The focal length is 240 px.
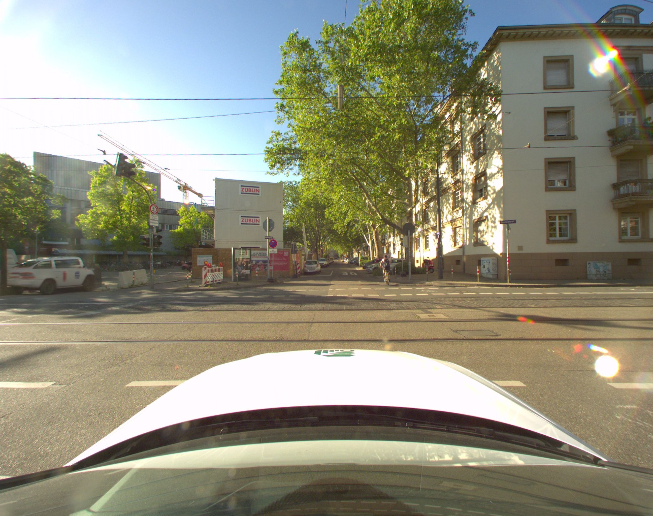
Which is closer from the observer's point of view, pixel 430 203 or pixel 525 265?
pixel 525 265

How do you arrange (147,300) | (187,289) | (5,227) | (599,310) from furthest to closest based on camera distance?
(5,227) > (187,289) > (147,300) > (599,310)

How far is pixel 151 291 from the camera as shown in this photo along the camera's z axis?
1384 centimetres

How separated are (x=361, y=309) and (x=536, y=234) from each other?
46.6ft

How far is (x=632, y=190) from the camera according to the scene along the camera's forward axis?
49.8ft

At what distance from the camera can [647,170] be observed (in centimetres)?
1493

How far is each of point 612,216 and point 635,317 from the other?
1366 cm

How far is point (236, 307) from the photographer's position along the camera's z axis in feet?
27.4

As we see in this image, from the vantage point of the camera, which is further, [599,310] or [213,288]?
[213,288]

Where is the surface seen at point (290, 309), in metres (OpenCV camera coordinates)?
(-1.32, 1.69, 7.98)

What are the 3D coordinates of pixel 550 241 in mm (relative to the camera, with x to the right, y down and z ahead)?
(13433, -889, 14973)

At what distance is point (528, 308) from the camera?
734 centimetres

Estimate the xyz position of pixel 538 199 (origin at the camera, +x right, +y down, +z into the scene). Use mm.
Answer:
(12816, -3478, 15103)

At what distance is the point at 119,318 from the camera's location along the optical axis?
685cm

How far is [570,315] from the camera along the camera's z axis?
249 inches

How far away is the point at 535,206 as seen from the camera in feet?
49.6

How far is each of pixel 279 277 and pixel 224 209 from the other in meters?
7.91

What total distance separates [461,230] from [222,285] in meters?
19.1

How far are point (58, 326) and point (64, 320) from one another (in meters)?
0.89

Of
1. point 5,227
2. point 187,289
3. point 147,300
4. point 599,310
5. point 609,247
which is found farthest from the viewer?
point 5,227

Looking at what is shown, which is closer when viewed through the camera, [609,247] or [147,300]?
[147,300]

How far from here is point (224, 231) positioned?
22.0 metres

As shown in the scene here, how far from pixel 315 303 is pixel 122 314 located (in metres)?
5.95
